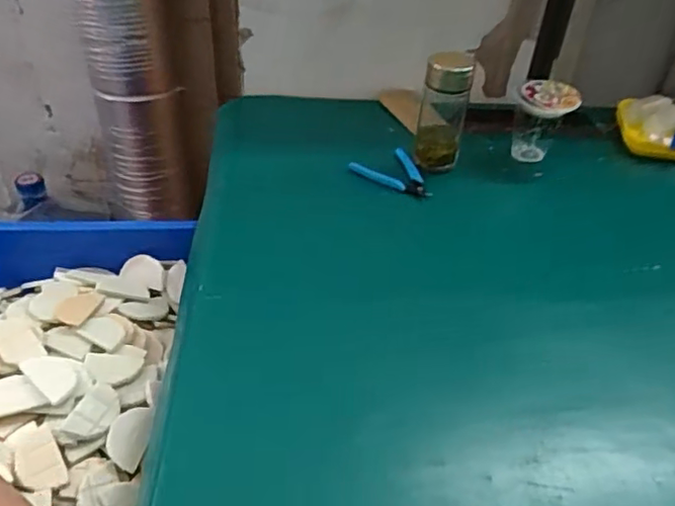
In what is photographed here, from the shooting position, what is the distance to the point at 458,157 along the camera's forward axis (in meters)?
0.869

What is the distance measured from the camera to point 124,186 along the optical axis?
4.293 feet

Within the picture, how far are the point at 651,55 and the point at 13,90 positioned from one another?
4.717 ft

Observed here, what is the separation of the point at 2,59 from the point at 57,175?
28.7cm

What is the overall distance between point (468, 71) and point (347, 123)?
243 millimetres

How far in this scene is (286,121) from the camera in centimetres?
100.0

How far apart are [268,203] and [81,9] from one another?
589 millimetres

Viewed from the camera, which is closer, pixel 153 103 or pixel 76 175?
pixel 153 103

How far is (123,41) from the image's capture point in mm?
1113

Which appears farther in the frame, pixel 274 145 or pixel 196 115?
pixel 196 115

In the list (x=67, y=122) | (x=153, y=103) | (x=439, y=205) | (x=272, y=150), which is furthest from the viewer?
(x=67, y=122)

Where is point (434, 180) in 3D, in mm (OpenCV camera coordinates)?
(138, -103, 848)

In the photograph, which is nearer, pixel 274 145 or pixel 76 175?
pixel 274 145

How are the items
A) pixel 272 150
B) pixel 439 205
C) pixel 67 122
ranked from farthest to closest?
pixel 67 122 > pixel 272 150 > pixel 439 205

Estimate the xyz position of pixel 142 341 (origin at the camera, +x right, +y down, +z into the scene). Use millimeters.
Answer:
(-245, 111, 748)

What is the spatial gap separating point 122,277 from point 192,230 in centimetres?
11.5

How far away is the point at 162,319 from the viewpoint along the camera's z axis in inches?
31.80

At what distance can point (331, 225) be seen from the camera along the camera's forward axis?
820 millimetres

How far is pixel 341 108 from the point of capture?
1.020 meters

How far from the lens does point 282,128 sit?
38.57 inches

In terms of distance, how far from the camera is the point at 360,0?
1022 mm

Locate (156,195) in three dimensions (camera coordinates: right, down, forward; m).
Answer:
(-0.403, -0.127, 1.328)

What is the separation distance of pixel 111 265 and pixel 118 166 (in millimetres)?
465
